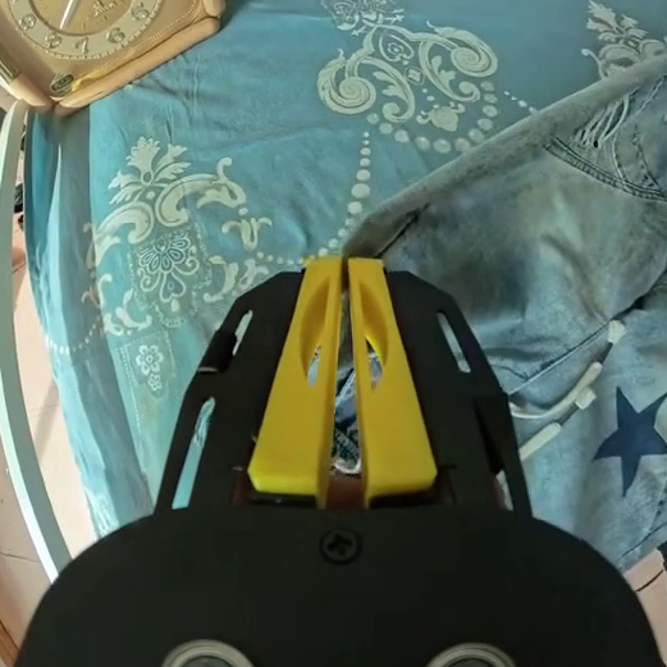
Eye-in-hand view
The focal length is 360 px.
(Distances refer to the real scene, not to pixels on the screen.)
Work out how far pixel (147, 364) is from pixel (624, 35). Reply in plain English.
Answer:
In the real scene, pixel (147, 364) and pixel (624, 35) are separated by 92.7 cm, point to point.
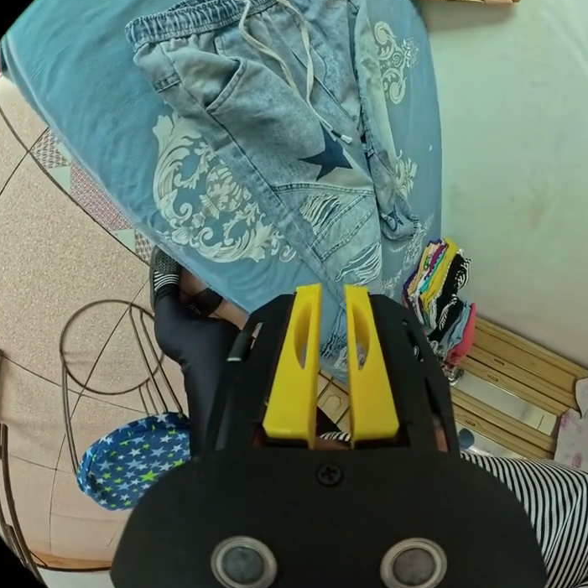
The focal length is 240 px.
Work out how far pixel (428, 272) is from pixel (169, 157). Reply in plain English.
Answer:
In the real scene, pixel (428, 272) and pixel (169, 157) are separated by 120.4 cm, point to point.
